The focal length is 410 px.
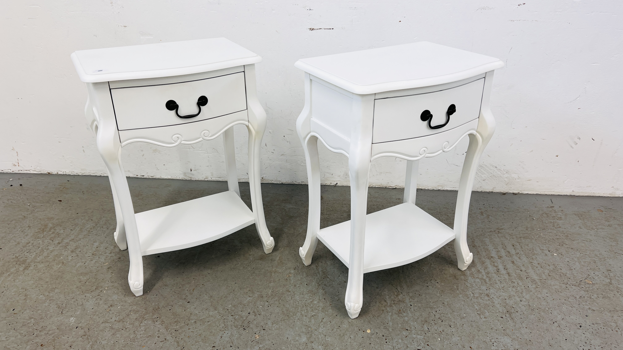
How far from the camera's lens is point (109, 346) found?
1.46m

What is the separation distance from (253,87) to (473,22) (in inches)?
47.8

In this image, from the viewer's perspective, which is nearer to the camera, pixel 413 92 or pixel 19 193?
pixel 413 92

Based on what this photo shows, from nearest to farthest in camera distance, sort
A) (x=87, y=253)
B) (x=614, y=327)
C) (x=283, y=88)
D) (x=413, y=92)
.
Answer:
(x=413, y=92), (x=614, y=327), (x=87, y=253), (x=283, y=88)

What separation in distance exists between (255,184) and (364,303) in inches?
26.5

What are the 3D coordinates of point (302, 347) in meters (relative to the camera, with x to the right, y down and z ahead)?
(-0.03, 0.61, 1.46)

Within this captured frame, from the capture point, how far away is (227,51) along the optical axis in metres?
1.59

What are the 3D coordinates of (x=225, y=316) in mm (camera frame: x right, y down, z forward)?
(-333, 546, 1583)

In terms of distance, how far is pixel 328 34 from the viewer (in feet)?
7.01

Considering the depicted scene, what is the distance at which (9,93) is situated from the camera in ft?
8.06

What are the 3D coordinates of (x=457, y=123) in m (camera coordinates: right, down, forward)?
(0.50, -0.17, 1.39)

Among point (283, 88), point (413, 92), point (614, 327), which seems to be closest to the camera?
point (413, 92)

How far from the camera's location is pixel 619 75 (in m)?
2.10

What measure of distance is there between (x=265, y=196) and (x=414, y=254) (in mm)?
1077

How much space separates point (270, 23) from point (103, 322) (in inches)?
62.3

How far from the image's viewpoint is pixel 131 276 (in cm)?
166

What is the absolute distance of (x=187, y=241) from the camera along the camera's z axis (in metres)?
1.71

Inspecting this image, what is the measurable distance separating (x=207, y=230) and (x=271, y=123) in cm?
84

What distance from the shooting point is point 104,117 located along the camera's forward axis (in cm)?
135

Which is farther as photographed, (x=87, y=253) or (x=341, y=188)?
(x=341, y=188)

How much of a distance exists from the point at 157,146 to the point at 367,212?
1346mm

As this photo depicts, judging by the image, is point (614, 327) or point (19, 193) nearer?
point (614, 327)

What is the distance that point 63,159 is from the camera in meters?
2.63
